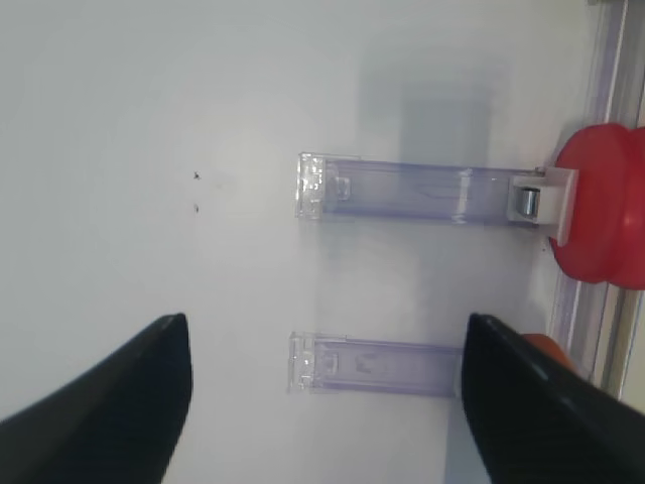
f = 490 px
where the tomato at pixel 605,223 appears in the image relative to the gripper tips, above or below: above
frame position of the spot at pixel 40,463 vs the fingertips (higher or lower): lower
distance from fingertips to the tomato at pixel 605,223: 169 mm
